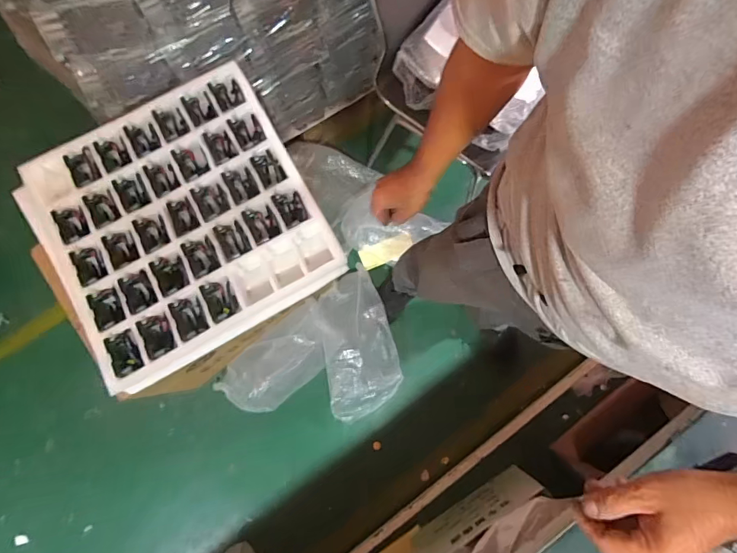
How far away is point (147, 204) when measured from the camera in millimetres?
856

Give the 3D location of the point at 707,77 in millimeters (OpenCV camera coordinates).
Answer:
(132, -77, 160)

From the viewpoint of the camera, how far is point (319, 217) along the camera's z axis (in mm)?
823

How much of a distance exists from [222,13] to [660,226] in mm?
1019

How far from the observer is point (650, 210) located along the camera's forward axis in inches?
7.97

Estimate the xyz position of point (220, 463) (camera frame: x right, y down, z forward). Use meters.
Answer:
(-0.454, 0.573, 1.265)

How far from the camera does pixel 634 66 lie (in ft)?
0.606

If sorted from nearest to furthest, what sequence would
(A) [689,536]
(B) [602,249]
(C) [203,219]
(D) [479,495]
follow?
1. (B) [602,249]
2. (A) [689,536]
3. (C) [203,219]
4. (D) [479,495]

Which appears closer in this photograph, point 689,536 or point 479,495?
point 689,536

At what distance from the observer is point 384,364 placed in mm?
1290

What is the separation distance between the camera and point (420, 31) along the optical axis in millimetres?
951

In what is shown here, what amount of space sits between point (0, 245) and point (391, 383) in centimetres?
144.7

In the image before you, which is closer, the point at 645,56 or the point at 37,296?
the point at 645,56

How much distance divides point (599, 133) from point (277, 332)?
1.141 metres

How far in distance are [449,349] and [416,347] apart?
0.372 feet

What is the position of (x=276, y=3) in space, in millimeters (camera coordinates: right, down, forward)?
(-213, -633, 948)

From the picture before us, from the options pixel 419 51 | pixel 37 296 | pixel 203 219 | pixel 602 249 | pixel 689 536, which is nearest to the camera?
pixel 602 249

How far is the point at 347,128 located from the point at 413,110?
536 mm

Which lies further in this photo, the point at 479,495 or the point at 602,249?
the point at 479,495

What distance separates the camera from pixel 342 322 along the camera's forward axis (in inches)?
51.25

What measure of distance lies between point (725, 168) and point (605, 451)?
1129mm

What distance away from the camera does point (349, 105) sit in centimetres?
140.2

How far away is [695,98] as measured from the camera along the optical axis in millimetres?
166
